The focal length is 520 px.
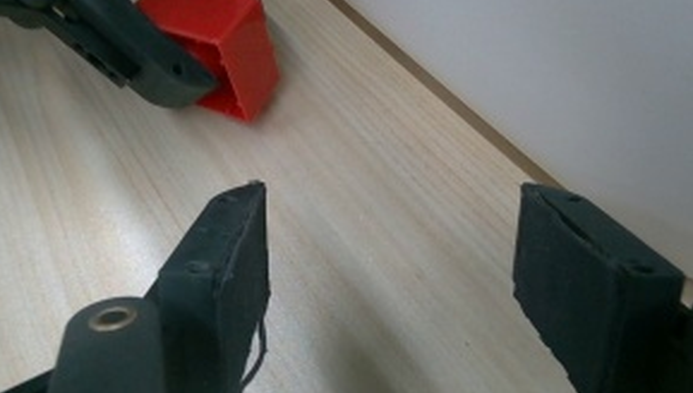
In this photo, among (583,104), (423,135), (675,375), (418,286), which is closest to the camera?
(675,375)

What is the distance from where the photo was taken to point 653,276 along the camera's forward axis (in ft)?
0.201

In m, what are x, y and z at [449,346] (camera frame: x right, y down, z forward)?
(0.025, 0.036, 0.125)

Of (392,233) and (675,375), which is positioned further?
(392,233)

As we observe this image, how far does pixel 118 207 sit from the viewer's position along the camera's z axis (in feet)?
0.507

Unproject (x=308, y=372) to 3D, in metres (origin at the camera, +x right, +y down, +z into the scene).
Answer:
(-0.009, 0.042, 0.126)

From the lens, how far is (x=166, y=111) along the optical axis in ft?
0.555

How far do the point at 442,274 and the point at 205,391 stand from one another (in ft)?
0.244

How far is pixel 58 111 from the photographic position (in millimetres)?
175

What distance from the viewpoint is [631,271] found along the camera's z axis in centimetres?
6.2

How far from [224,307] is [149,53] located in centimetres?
8.6

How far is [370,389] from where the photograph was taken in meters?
0.123

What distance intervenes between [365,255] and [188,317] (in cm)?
7.2

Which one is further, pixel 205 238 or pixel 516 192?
pixel 516 192

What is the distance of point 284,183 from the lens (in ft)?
0.496

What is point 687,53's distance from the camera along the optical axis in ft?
0.264

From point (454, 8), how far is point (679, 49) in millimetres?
53

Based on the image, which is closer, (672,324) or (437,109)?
(672,324)

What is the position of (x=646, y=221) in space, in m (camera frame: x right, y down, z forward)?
(0.067, 0.006, 0.115)

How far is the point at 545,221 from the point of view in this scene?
8.1 centimetres

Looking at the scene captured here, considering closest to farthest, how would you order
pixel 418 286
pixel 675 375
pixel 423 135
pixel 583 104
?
pixel 675 375 → pixel 583 104 → pixel 418 286 → pixel 423 135
